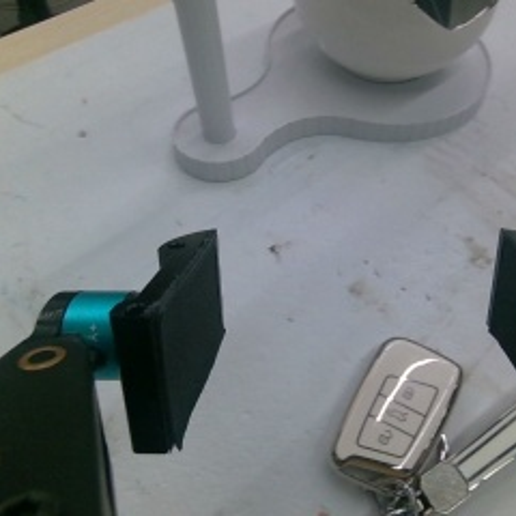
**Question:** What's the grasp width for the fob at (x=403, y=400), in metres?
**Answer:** 0.036 m, roughly.

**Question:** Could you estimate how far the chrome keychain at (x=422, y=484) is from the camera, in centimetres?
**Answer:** Its depth is about 18.1 cm.

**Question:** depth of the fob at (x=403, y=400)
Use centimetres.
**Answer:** Close to 19.8 cm.

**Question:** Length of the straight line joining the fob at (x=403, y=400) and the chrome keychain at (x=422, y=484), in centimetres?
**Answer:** I get 3.3 cm.

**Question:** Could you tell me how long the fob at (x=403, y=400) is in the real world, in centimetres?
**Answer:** I'd put the fob at (x=403, y=400) at 6.4 cm.

